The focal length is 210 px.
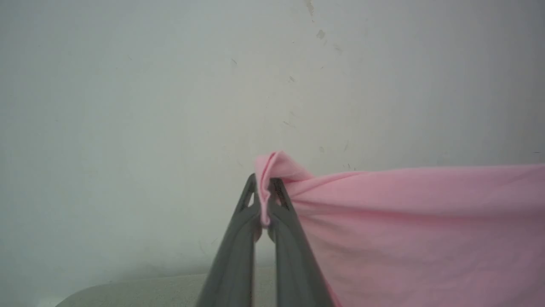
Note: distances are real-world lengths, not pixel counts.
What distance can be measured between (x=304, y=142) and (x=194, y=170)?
27.0cm

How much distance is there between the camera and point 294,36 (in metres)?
0.414

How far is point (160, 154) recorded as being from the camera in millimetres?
473

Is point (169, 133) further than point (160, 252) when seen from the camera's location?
No

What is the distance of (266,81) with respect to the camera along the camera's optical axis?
0.441 meters

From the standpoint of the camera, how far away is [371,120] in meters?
0.506

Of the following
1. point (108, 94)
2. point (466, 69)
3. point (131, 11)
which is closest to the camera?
point (131, 11)

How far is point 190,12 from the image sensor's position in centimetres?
37.5

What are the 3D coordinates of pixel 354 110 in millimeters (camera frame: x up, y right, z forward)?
(124, 194, 491)

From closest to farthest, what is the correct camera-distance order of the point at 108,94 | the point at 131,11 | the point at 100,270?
the point at 131,11 < the point at 108,94 < the point at 100,270

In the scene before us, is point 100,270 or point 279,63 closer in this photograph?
point 279,63

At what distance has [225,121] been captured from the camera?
0.462 meters

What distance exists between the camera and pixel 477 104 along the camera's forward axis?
1.737 ft

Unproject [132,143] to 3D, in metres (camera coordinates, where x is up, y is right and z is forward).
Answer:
(0.042, -0.308, 0.456)

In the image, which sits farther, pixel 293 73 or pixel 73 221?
pixel 73 221

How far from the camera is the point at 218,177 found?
512 mm

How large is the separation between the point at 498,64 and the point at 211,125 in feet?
2.399

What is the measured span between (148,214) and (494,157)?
1.009m

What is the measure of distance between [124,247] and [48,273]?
0.860 feet

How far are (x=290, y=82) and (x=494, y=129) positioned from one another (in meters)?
0.616

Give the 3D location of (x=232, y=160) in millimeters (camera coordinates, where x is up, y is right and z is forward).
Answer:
(5, -95, 500)

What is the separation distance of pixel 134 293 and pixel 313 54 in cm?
61.6

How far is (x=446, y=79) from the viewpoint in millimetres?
492
